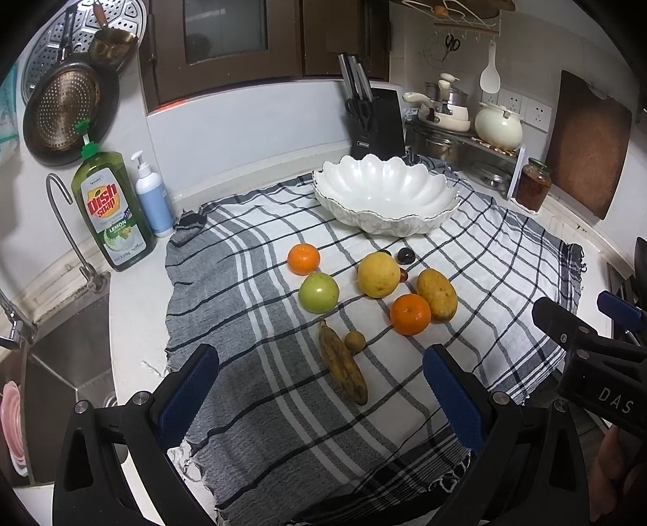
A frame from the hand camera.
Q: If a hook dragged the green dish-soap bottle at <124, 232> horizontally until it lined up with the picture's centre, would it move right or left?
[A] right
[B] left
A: [A] right
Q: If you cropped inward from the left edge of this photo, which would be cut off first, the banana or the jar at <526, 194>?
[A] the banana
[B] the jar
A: [A] the banana
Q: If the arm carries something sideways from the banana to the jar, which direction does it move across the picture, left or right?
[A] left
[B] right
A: [B] right
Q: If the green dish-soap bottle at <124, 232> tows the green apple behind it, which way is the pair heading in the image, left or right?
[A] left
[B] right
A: [A] left
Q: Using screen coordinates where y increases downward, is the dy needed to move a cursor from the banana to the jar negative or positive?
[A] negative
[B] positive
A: [A] negative
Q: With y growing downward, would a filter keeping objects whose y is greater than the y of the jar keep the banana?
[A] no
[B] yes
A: [B] yes
